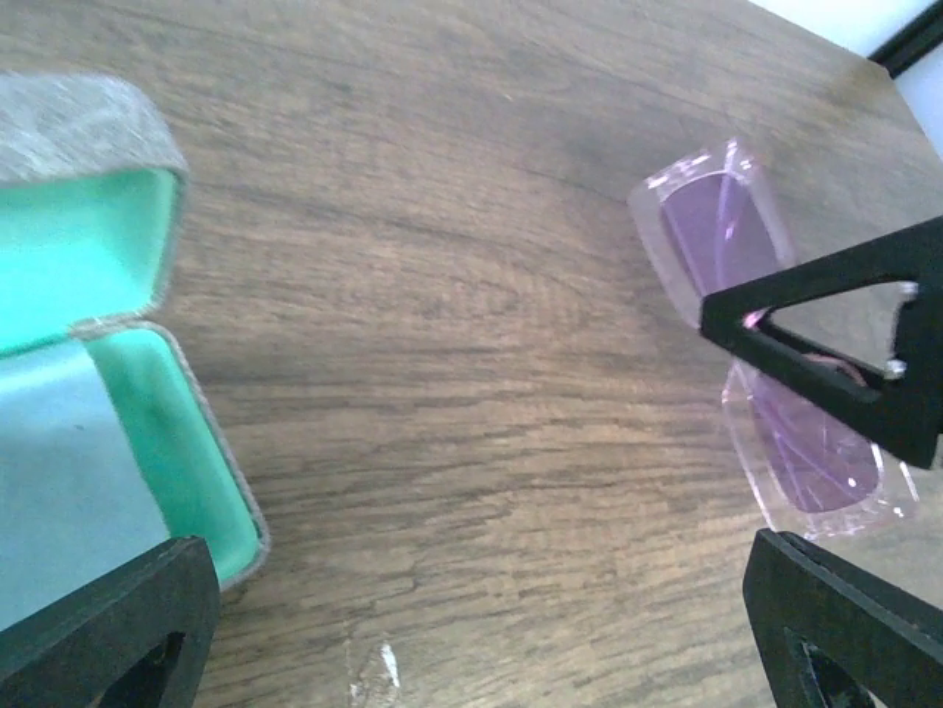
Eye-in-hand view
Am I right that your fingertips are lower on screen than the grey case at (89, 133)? Yes.
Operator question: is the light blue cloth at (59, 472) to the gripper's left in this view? yes
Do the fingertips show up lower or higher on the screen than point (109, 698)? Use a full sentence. The fingertips are higher in the frame.
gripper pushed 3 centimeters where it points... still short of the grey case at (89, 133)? no
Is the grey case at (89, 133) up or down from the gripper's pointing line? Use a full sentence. In the gripper frame, pointing straight at the grey case at (89, 133) requires the gripper to move up.
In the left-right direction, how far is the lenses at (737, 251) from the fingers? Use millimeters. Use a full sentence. The side-to-side move that centers the gripper on the lenses at (737, 251) is 94 millimeters to the right.
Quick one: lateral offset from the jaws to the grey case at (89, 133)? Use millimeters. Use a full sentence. Relative to the jaws, the side-to-side position of the grey case at (89, 133) is 56 millimeters to the left.
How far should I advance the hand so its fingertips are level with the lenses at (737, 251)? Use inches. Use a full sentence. In the gripper's forward direction, the gap from the tips to the lenses at (737, 251) measures 5.3 inches.
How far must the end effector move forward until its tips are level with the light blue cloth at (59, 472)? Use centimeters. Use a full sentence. Projected onto the approach axis, the distance from the fingertips to the light blue cloth at (59, 472) comes to 2.8 centimeters.
